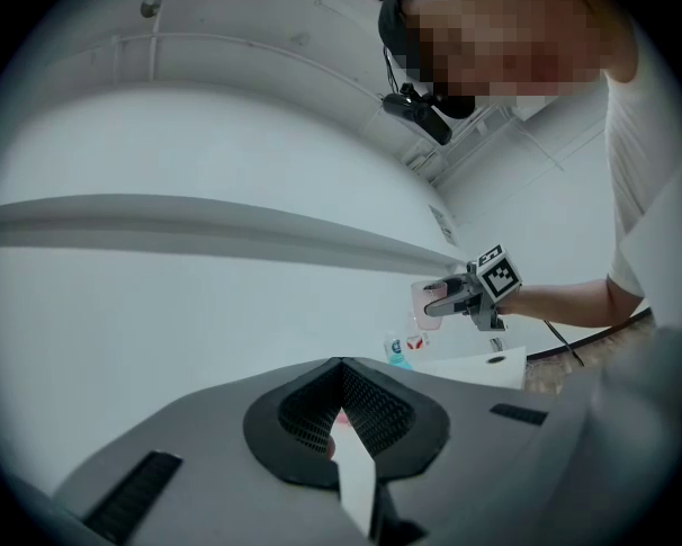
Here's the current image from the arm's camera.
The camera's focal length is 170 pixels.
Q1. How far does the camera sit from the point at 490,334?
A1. That's 179.0 centimetres.

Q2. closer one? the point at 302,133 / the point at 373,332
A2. The point at 373,332 sits closer.

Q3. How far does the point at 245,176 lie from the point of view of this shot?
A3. The depth is 66.3 centimetres.

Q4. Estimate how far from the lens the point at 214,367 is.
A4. I'd estimate 45.9 centimetres.

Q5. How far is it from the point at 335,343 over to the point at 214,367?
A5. Around 50.2 centimetres.

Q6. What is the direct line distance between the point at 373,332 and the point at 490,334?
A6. That's roughly 212.0 centimetres.

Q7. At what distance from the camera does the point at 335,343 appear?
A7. Roughly 74.2 centimetres from the viewpoint.

